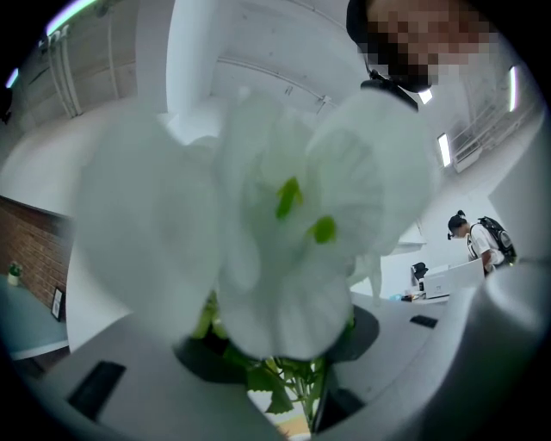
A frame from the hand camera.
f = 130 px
Between pixel (216, 128) and pixel (387, 260), the one closer to the camera is pixel (216, 128).
Pixel (172, 118) appears at a camera distance of 55 cm.
In the real scene, pixel (197, 114) and pixel (216, 128) are separated by 23 cm, point to point.
The distance between the camera and pixel (175, 115) comes out to 59 cm.
The range from the camera to pixel (189, 121) is 75 cm.
In camera coordinates, pixel (313, 106) has a depth of 126 cm.
